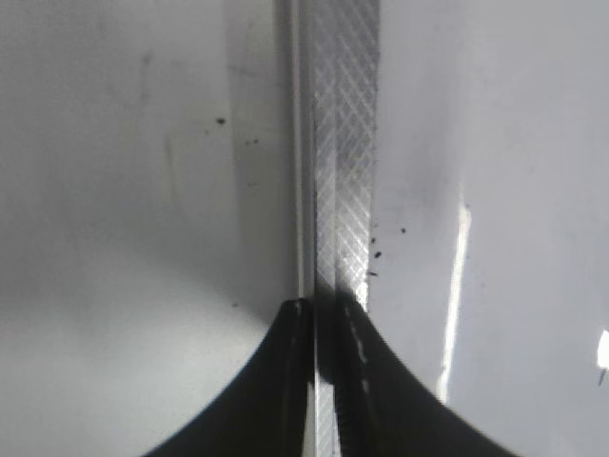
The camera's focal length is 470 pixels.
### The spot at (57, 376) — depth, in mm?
Somewhere near 116 mm.

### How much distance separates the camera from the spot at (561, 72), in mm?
I'd say 122 mm.

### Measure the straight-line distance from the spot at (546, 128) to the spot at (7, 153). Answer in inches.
Close to 5.1 in.

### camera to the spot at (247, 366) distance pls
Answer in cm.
Close to 8.6 cm.

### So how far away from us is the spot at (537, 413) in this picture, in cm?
16.2 cm or so.

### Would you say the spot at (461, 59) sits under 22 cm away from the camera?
Yes

